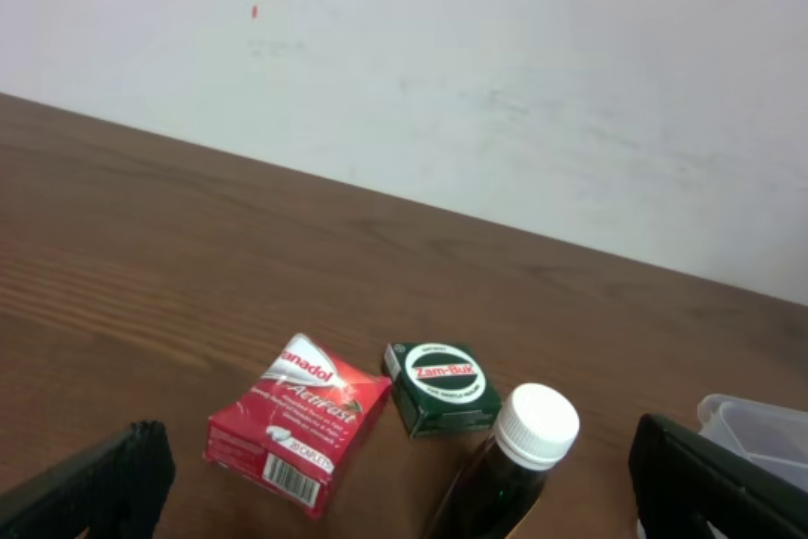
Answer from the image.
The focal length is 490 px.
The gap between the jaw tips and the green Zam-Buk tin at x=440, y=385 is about 237 millimetres.
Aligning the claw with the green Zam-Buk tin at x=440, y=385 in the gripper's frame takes 34 millimetres to the right and 140 millimetres down.
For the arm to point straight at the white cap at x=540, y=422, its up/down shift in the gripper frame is 66 millimetres down.
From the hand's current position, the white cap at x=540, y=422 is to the right.
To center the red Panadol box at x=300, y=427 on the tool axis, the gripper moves 47 millimetres to the left and 115 millimetres down.
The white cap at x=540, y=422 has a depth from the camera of 191 millimetres.
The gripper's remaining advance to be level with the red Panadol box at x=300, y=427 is 123 millimetres.
